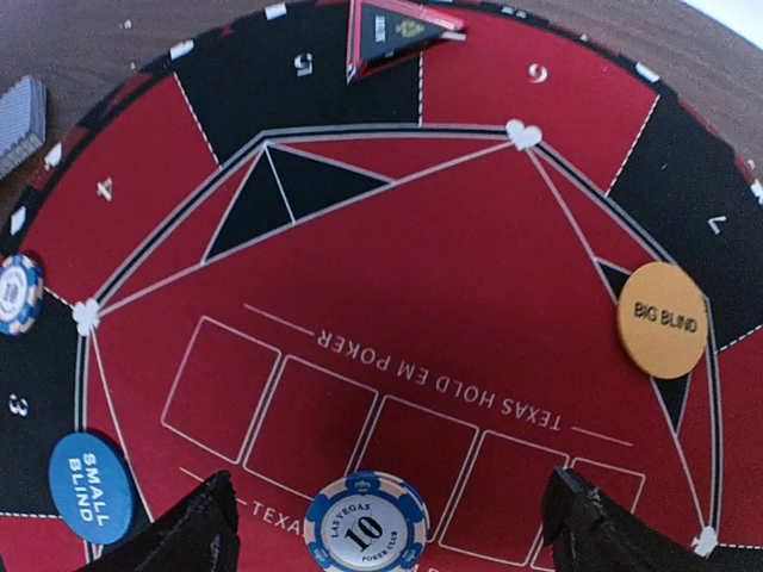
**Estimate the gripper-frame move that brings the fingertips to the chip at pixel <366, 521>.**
left: 0.8 cm, down: 3.0 cm and forward: 1.2 cm

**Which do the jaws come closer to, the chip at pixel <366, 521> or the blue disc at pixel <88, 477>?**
the chip

